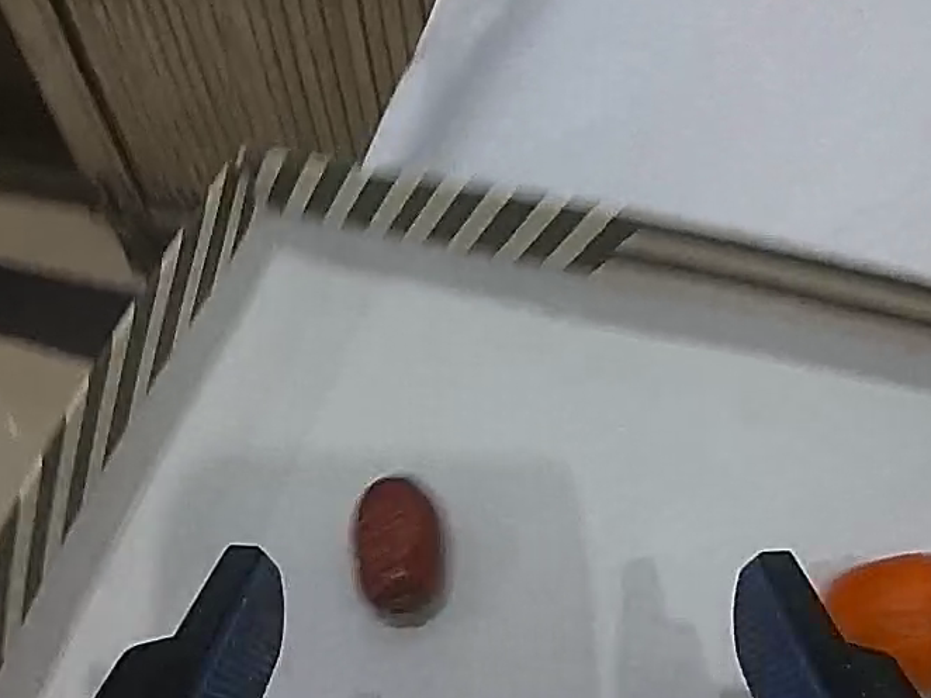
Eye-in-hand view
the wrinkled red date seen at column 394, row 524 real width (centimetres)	1.8
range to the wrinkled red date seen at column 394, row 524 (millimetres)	172
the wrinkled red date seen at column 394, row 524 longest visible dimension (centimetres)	2.9
